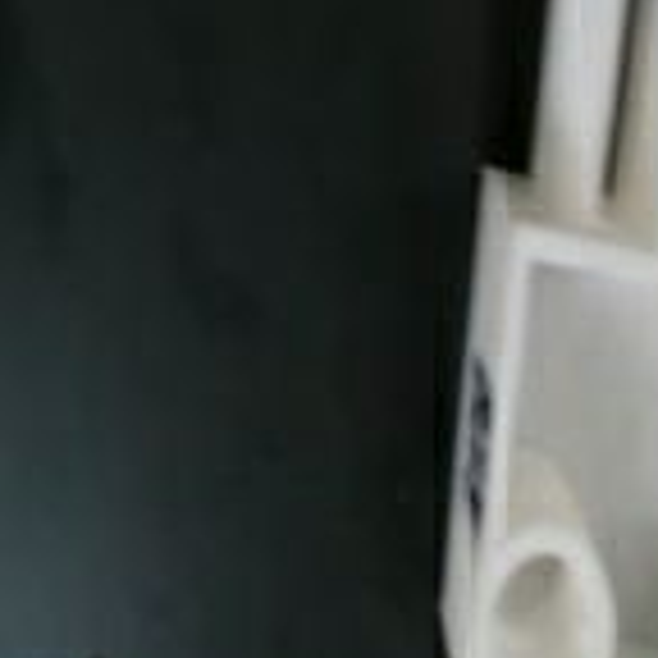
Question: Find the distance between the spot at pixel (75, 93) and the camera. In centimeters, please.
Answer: around 17.1 cm

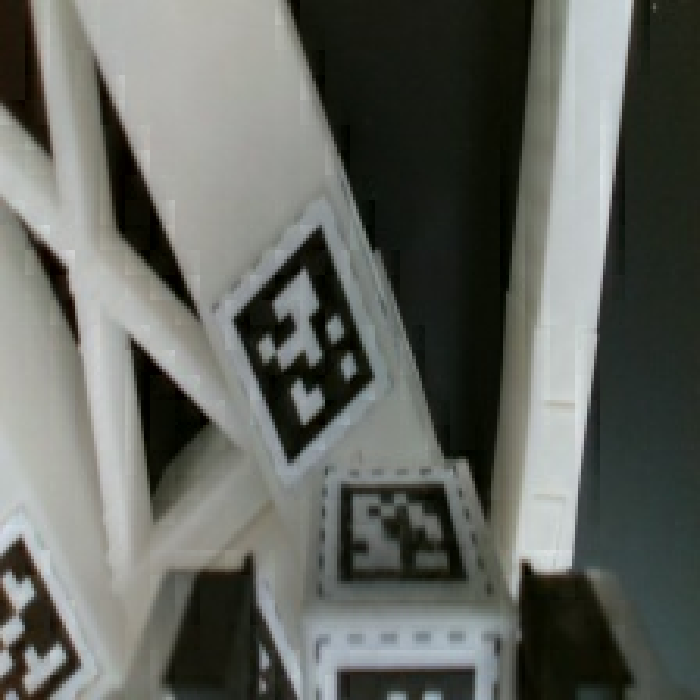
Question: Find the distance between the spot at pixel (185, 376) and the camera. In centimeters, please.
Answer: around 10.6 cm

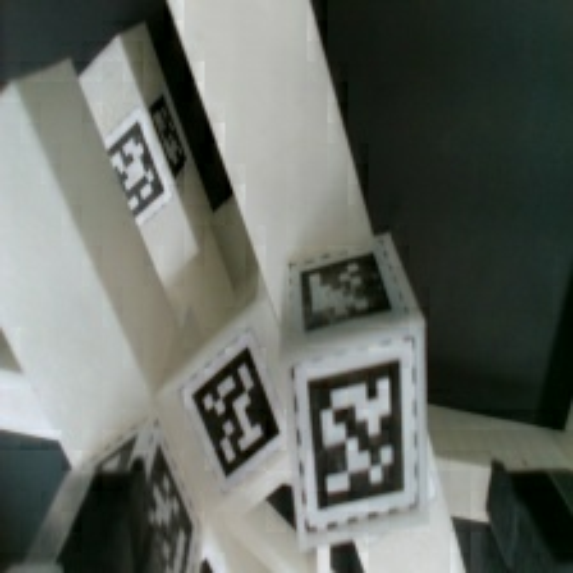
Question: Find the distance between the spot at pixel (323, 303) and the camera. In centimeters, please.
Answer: around 9.8 cm

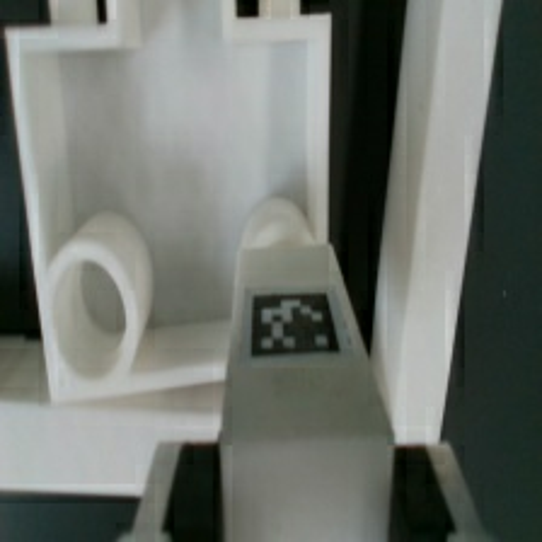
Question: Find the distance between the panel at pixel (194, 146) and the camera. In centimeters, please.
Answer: around 15.4 cm

